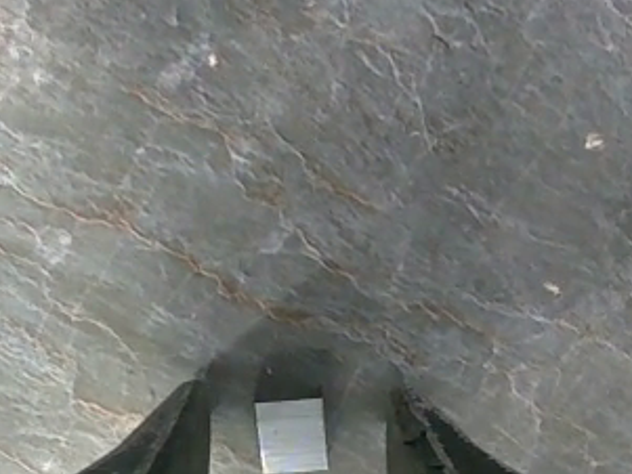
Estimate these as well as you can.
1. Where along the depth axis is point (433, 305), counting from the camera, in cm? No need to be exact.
15 cm from the camera.
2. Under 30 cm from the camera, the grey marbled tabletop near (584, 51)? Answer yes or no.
yes
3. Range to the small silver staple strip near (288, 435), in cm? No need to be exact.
It's about 15 cm away.
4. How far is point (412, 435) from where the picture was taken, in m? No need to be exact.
Looks like 0.12 m.
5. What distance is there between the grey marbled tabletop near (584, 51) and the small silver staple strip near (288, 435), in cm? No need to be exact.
Best guess: 8 cm.
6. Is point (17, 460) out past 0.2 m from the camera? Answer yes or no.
no
